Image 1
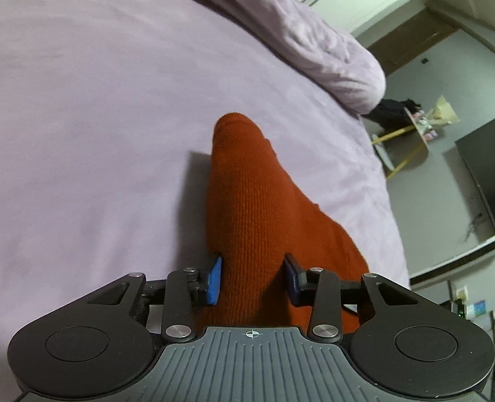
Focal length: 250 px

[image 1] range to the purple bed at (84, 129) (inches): 7.4
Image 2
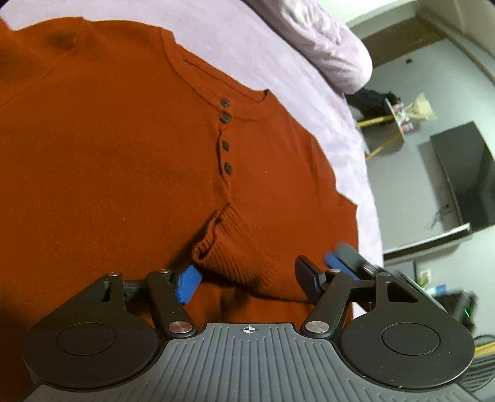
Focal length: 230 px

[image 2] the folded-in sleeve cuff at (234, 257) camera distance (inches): 6.3
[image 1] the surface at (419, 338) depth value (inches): 1.9
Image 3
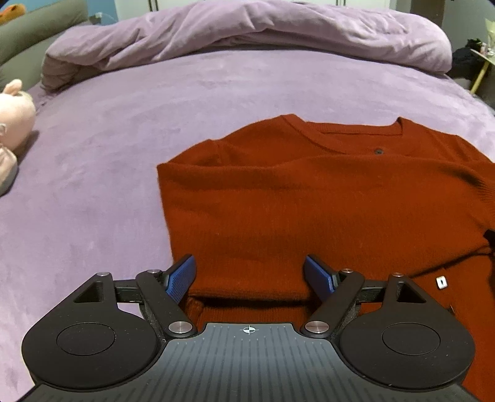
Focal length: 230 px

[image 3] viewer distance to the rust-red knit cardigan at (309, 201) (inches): 7.3
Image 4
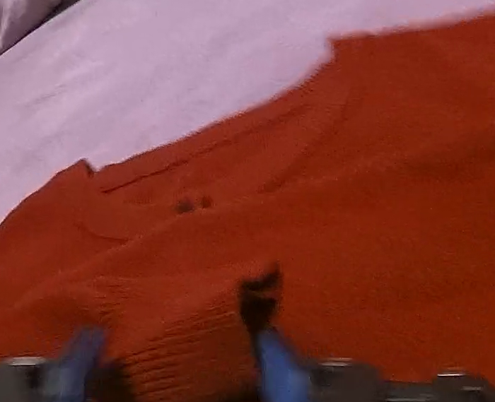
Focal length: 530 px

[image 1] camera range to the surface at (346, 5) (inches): 54.1
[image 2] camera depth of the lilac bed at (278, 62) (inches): 16.9
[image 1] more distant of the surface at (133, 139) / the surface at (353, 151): surface at (353, 151)
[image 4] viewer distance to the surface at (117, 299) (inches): 5.8
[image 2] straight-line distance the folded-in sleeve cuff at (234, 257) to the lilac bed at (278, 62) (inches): 17.5
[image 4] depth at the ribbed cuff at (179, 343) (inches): 5.2
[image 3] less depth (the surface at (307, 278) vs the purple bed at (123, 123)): surface at (307, 278)
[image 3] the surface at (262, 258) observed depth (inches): 6.2
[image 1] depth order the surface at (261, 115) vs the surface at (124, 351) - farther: surface at (261, 115)
